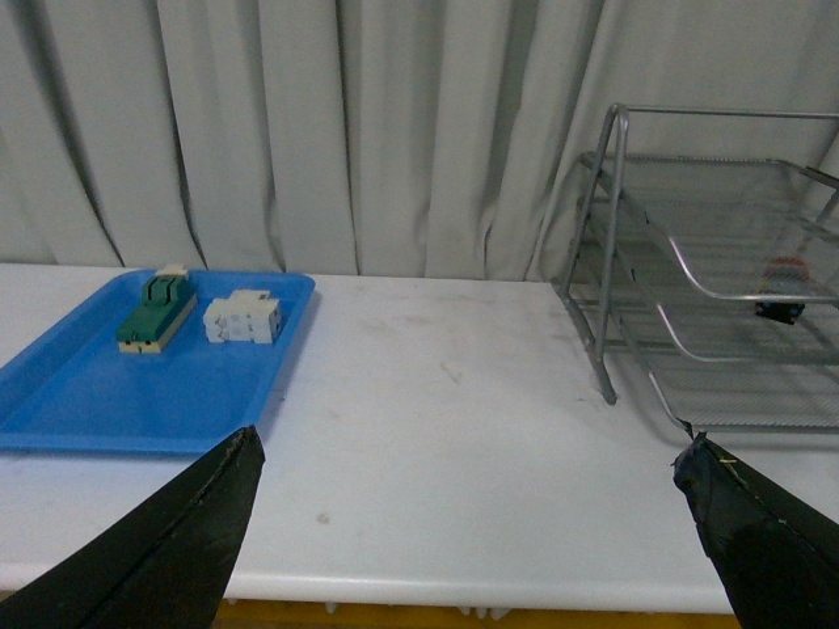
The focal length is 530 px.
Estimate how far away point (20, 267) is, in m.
0.76
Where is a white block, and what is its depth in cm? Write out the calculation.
Location: (243, 319)
Endpoints: (203, 317), (281, 317)
Apparent size = 281 − 203 = 78 px
Physical size ≈ 8.4 cm
Depth = focal length × physical size / apparent size = 530 × 8.4 / 78 = 57.1 cm
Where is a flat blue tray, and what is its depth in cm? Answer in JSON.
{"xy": [80, 395], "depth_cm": 51.8}
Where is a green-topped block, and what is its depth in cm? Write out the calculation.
Location: (156, 316)
Endpoints: (140, 302), (178, 328)
Apparent size = √((178 − 140)² + (328 − 302)²) = 46 px
Physical size ≈ 5.4 cm
Depth = focal length × physical size / apparent size = 530 × 5.4 / 46 = 62.2 cm
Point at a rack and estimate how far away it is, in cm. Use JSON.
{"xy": [608, 261], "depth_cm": 52.7}
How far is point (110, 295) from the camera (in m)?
0.64
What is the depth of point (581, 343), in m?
0.62
